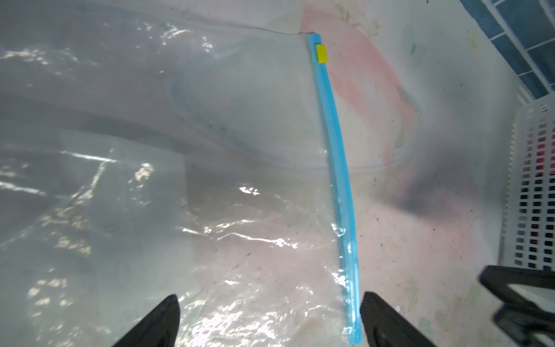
Find the difference in distance from the camera, point (447, 324) versus point (199, 123). Roughly is fine.
=> approximately 117 millimetres
I'd like the distance from the camera to point (170, 150). Roughly is fine.
=> approximately 129 millimetres
Find the distance between point (493, 171) and the camera. Roughly is fine.
=> approximately 309 millimetres
Is the separation between point (489, 248) and the camera under 700 millimetres?
=> yes
